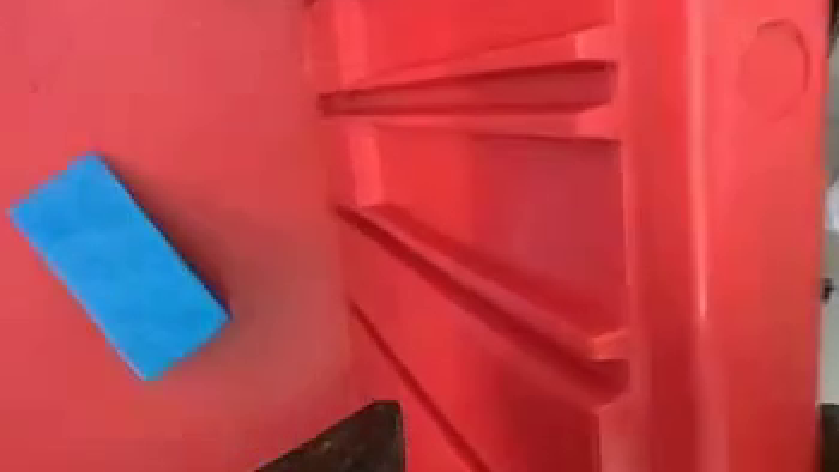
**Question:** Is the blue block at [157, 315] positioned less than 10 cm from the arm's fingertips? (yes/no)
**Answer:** no

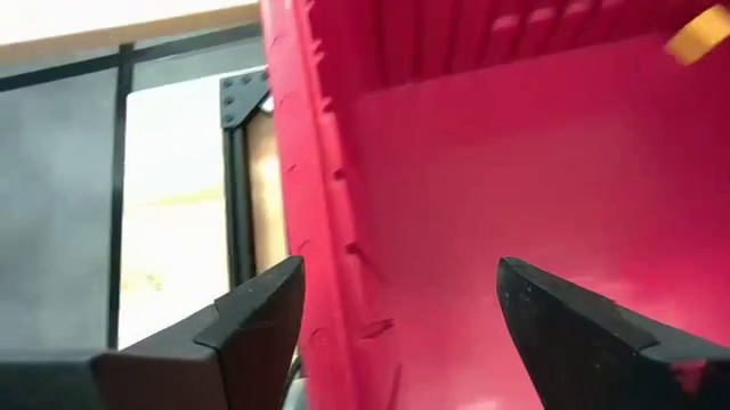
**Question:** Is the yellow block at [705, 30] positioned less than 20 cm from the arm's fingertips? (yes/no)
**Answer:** no

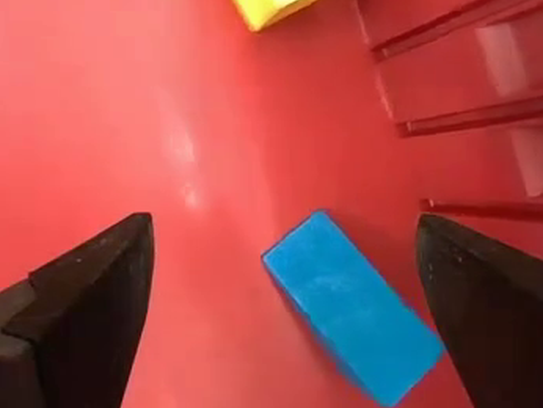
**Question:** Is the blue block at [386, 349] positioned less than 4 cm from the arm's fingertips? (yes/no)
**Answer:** no

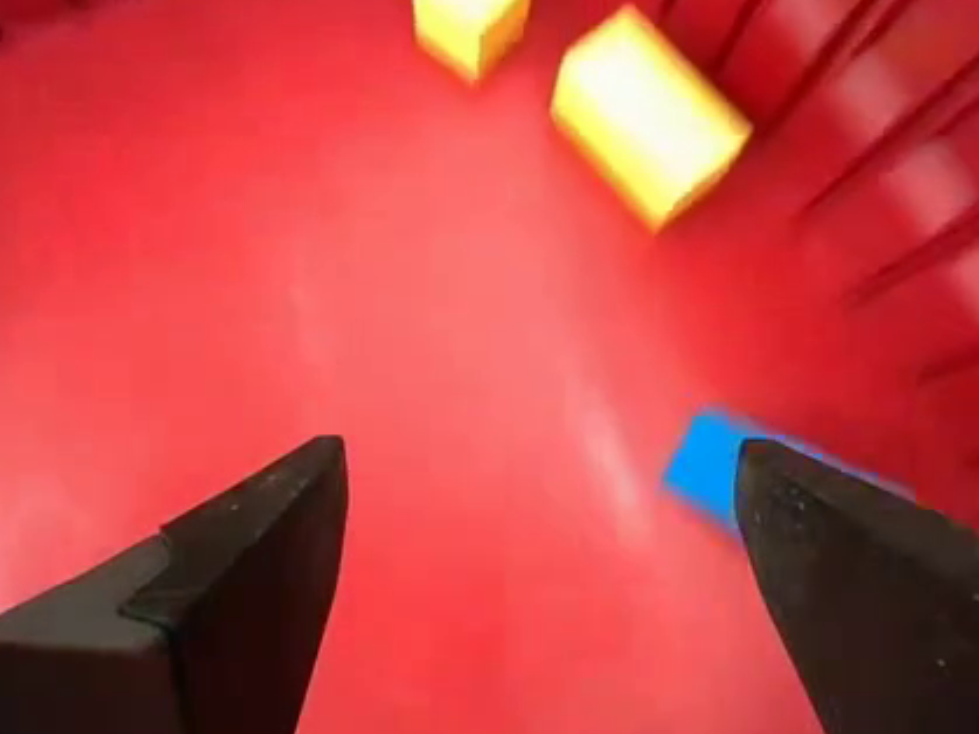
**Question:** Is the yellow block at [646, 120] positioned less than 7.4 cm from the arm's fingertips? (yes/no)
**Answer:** no

